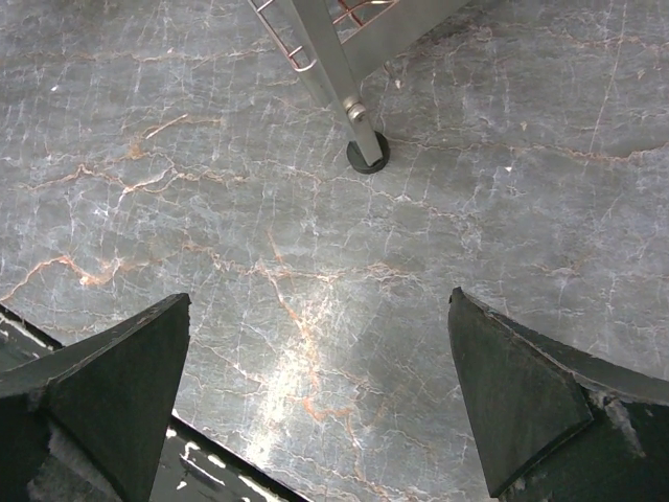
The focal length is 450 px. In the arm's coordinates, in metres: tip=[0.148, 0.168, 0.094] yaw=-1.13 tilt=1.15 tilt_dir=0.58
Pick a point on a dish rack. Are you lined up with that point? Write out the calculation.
Dish rack: at (329, 36)
Where the gripper would land if lowered straight down: (374, 324)
Error right in the image: about 0.010 m, ignoring height (the point only appears left of the landing spot because of the viewpoint)
Error up in the image: about 0.087 m
Image right, in the arm's axes = (cos(yaw), sin(yaw)) = (cos(-1.13), sin(-1.13)) = (0.427, -0.904)
Image up, in the arm's axes = (-sin(yaw), cos(yaw)) = (0.904, 0.427)
Move = error right * image right + error up * image up = 0.010 * (0.427, -0.904) + 0.087 * (0.904, 0.427) = (0.083, 0.028) m
Target = tip + move = (0.148, 0.168) + (0.083, 0.028) = (0.231, 0.196) m
Length of the move = sqrt(0.083^2 + 0.028^2) = 0.088 m
Lined up (within 0.02 m)? 0.088 >= 0.02, so no
